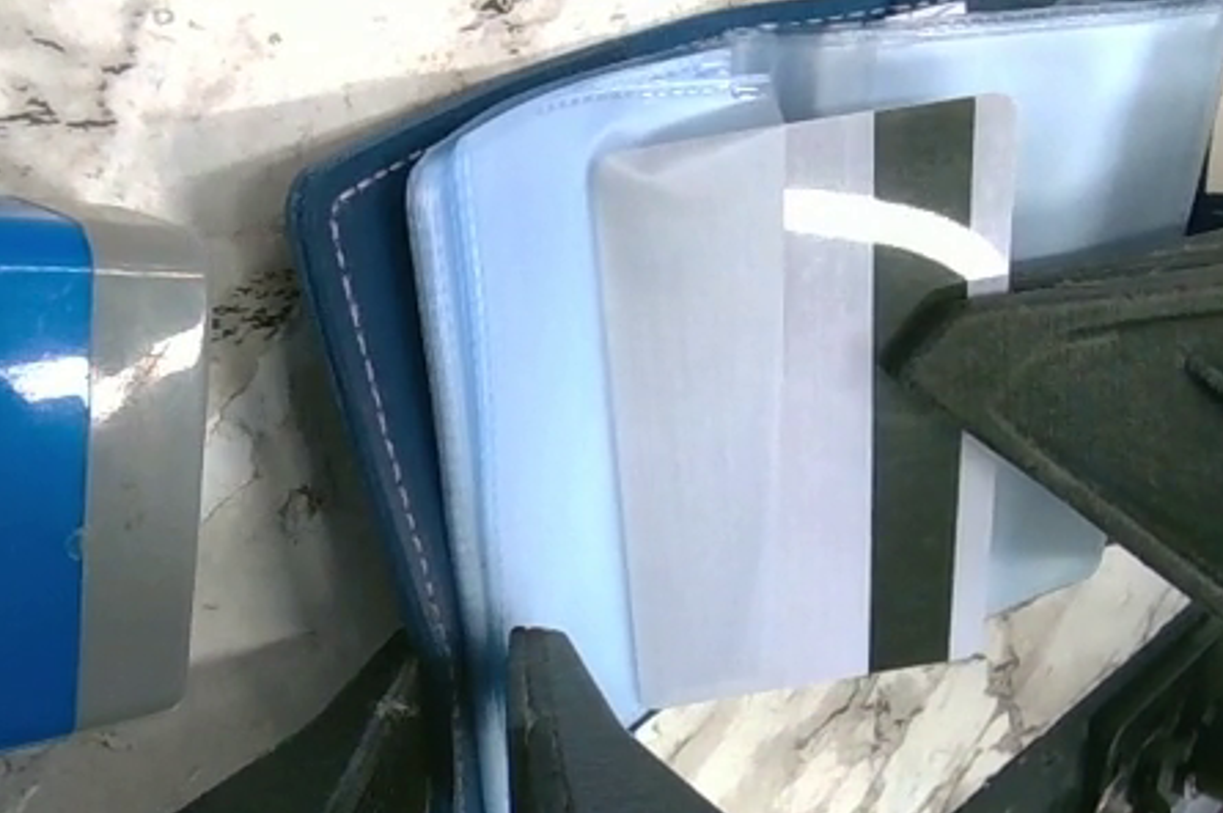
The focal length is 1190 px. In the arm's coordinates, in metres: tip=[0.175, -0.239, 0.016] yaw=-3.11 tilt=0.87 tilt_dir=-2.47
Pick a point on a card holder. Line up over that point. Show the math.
Card holder: at (350, 223)
Going straight down, the gripper lands at: (424, 630)
Offset right in the picture: about -0.016 m
Offset up in the picture: about 0.056 m
Picture right, in the arm's axes = (cos(yaw), sin(yaw)) = (cos(-3.11), sin(-3.11)) = (-1.000, -0.032)
Picture up, in the arm's axes = (-sin(yaw), cos(yaw)) = (0.032, -1.000)
Move = offset right * picture right + offset up * picture up = -0.016 * (-1.000, -0.032) + 0.056 * (0.032, -1.000) = (0.018, -0.055) m
New position = tip + move = (0.175, -0.239) + (0.018, -0.055) = (0.193, -0.294) m
Distance to move = sqrt(0.018^2 + (-0.055)^2) = 0.058 m
Lined up already (within 0.02 m)? 0.058 >= 0.02, so no
